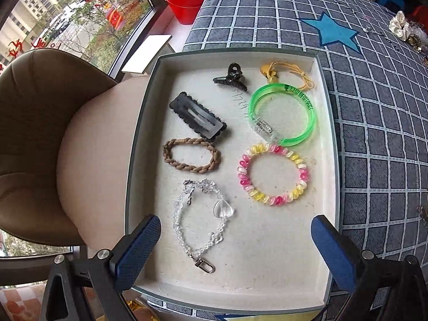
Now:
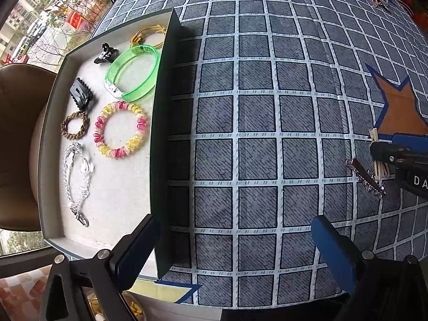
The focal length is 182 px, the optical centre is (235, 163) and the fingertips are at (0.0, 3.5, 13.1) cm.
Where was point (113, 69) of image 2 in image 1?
[252, 101]
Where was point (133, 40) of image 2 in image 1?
[269, 72]
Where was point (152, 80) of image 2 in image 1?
[311, 130]
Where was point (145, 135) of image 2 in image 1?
[307, 186]
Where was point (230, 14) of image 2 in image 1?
[348, 73]
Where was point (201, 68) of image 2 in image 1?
[342, 127]
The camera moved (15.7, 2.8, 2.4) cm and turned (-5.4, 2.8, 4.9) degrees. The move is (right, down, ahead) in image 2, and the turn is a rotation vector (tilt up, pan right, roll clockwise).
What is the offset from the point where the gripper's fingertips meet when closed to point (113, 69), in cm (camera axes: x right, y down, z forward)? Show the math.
In image 1: (252, 101)
Lens distortion: too large to triangulate
Depth by eye ≈ 16.8 cm
Right of the camera ≈ -15.4 cm
Down from the camera ≈ -11.9 cm
From the fingertips = (right, down, depth) - fingertips = (-15.4, -11.9, 16.8) - (0.0, 3.5, 13.1) = (-15.4, -15.4, 3.7) cm
Is that point where the fingertips would close? no
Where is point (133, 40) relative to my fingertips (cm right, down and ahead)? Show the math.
In image 1: (269, 72)
Lens distortion: too large to triangulate
Depth by eye ≈ 17.2 cm
Right of the camera ≈ -13.6 cm
Down from the camera ≈ -16.4 cm
From the fingertips = (right, down, depth) - fingertips = (-13.6, -16.4, 17.2) - (0.0, 3.5, 13.1) = (-13.6, -19.9, 4.1) cm
Is that point where the fingertips would close? no
